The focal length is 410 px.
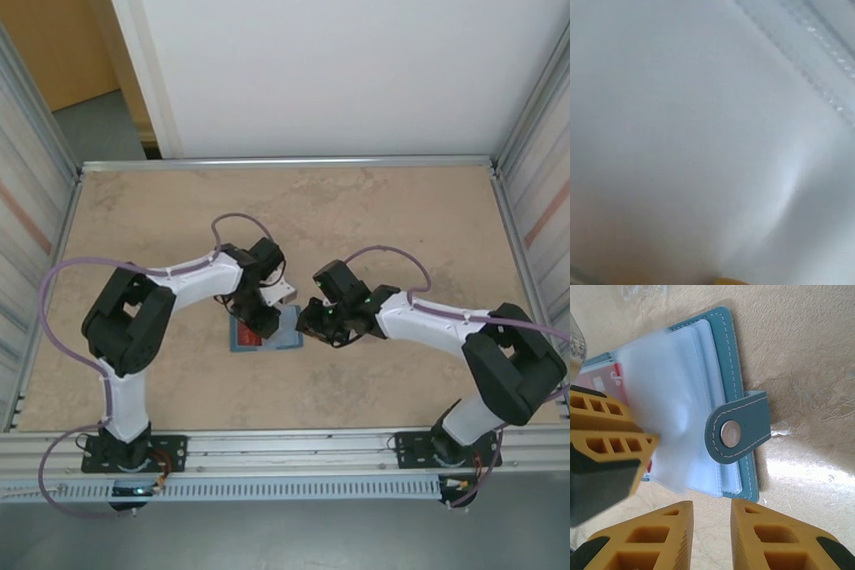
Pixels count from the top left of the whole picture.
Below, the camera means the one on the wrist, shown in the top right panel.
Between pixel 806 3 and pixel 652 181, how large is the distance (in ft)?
0.143

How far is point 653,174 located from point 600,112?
0.051ft

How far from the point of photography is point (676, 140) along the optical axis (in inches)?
2.98

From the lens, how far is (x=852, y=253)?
0.096 meters

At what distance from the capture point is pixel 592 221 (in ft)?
0.254

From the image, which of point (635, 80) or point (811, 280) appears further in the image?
point (811, 280)

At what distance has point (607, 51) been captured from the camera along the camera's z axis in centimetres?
6.9

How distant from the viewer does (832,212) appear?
9.1 centimetres

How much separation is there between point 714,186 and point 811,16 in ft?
0.121

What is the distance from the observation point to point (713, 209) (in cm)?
8.3

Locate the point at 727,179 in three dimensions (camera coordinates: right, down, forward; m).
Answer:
(0.003, 0.007, 0.081)

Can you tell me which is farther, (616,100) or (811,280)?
(811,280)

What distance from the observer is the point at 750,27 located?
0.073 m

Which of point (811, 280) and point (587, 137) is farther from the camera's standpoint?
point (811, 280)

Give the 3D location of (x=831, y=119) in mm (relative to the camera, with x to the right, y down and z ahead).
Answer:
(24, -5, 83)

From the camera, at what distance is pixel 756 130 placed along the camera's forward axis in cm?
7.9

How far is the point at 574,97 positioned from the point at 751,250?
4.9 cm

